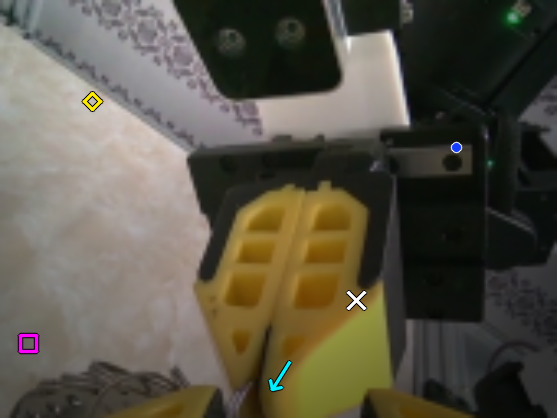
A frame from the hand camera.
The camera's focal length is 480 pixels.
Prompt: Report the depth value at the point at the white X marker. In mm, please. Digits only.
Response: 110

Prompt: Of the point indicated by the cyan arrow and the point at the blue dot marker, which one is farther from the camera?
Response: point at the blue dot marker

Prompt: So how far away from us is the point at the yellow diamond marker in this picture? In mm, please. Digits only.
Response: 633

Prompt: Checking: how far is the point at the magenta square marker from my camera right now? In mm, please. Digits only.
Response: 369

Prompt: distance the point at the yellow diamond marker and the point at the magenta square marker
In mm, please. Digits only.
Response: 361

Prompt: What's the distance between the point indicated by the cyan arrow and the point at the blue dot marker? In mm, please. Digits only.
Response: 97

